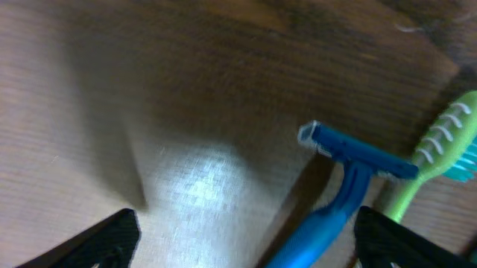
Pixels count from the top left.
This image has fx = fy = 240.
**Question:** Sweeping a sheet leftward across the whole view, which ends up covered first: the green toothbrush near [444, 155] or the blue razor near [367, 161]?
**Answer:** the green toothbrush

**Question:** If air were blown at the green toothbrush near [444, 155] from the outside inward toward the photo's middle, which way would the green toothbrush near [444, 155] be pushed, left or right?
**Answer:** left

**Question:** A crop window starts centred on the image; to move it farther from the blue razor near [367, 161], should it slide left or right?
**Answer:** left

